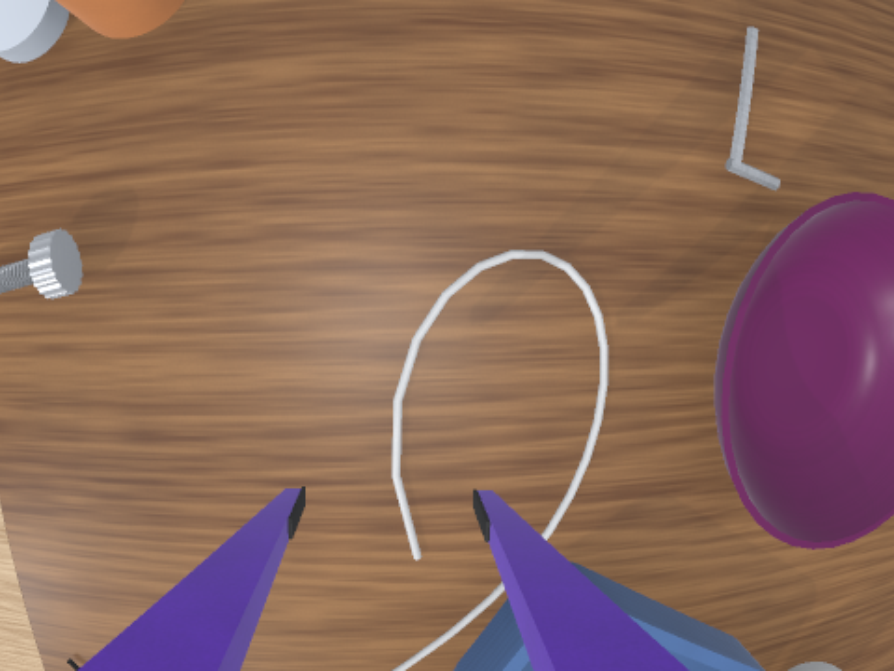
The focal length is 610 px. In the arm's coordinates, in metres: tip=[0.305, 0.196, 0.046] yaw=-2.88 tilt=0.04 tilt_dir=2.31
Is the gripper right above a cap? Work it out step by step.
Cap: at (17, 27)
Spot straight below the gripper: (387, 444)
Gap right in the image ≈ -0.142 m
Gap up in the image ≈ 0.157 m
Image right, in the arm's axes = (cos(yaw), sin(yaw)) = (cos(-2.88), sin(-2.88)) = (-0.966, -0.259)
Image up, in the arm's axes = (-sin(yaw), cos(yaw)) = (0.259, -0.966)
Move = gap right × image right + gap up × image up = -0.142 × (-0.966, -0.259) + 0.157 × (0.259, -0.966) = (0.178, -0.115) m
Target = tip + move = (0.305, 0.196) + (0.178, -0.115) = (0.483, 0.081) m
Length of the move = √(0.178² + (-0.115)²) = 0.212 m
Lined up (within 0.02 m)? 0.212 ≥ 0.02, so no
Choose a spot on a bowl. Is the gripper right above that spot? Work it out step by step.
Bowl: at (839, 369)
Spot straight below the gripper: (387, 444)
Gap right in the image ≈ 0.195 m
Gap up in the image ≈ 0.028 m
Image right, in the arm's axes = (cos(yaw), sin(yaw)) = (cos(-2.88), sin(-2.88)) = (-0.966, -0.259)
Image up, in the arm's axes = (-sin(yaw), cos(yaw)) = (0.259, -0.966)
Move = gap right × image right + gap up × image up = 0.195 × (-0.966, -0.259) + 0.028 × (0.259, -0.966) = (-0.181, -0.078) m
Target = tip + move = (0.305, 0.196) + (-0.181, -0.078) = (0.124, 0.118) m
Length of the move = √((-0.181)² + (-0.078)²) = 0.197 m
Lined up (within 0.02 m)? 0.197 ≥ 0.02, so no
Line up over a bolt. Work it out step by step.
Bolt: at (45, 269)
Spot straight below the gripper: (387, 444)
Gap right in the image ≈ -0.118 m
Gap up in the image ≈ 0.064 m
Image right, in the arm's axes = (cos(yaw), sin(yaw)) = (cos(-2.88), sin(-2.88)) = (-0.966, -0.259)
Image up, in the arm's axes = (-sin(yaw), cos(yaw)) = (0.259, -0.966)
Move = gap right × image right + gap up × image up = -0.118 × (-0.966, -0.259) + 0.064 × (0.259, -0.966) = (0.131, -0.031) m
Target = tip + move = (0.305, 0.196) + (0.131, -0.031) = (0.436, 0.165) m
Length of the move = √(0.131² + (-0.031)²) = 0.135 m
Lined up before the move (within 0.02 m)? 0.135 ≥ 0.02, so no
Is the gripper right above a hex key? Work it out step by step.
Hex key: at (744, 116)
Spot straight below the gripper: (387, 444)
Gap right in the image ≈ 0.137 m
Gap up in the image ≈ 0.129 m
Image right, in the arm's axes = (cos(yaw), sin(yaw)) = (cos(-2.88), sin(-2.88)) = (-0.966, -0.259)
Image up, in the arm's axes = (-sin(yaw), cos(yaw)) = (0.259, -0.966)
Move = gap right × image right + gap up × image up = 0.137 × (-0.966, -0.259) + 0.129 × (0.259, -0.966) = (-0.099, -0.160) m
Target = tip + move = (0.305, 0.196) + (-0.099, -0.160) = (0.206, 0.036) m
Length of the move = √((-0.099)² + (-0.160)²) = 0.188 m
Lined up (within 0.02 m)? 0.188 ≥ 0.02, so no
